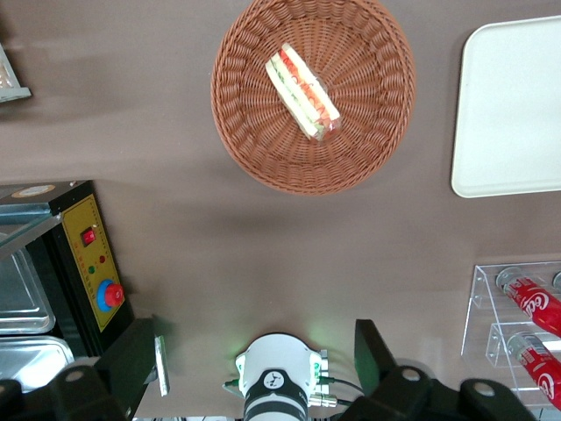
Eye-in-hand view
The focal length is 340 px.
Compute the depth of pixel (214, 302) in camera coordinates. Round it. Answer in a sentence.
The range from the camera to pixel (214, 302) is 70 centimeters.
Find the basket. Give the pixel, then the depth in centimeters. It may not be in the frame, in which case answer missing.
(254, 148), 55 centimeters
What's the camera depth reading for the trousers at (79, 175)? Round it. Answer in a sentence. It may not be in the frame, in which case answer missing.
missing
